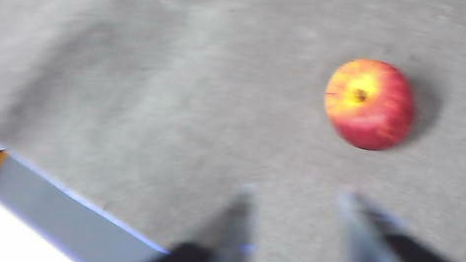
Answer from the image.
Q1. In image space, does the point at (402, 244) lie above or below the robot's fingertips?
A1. below

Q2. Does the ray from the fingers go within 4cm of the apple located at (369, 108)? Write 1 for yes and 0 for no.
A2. 0

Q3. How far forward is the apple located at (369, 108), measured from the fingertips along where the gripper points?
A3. 19.9cm

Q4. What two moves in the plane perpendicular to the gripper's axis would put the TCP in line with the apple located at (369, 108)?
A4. 5.3cm right, then 4.5cm down

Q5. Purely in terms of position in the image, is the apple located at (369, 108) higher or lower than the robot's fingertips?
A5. higher

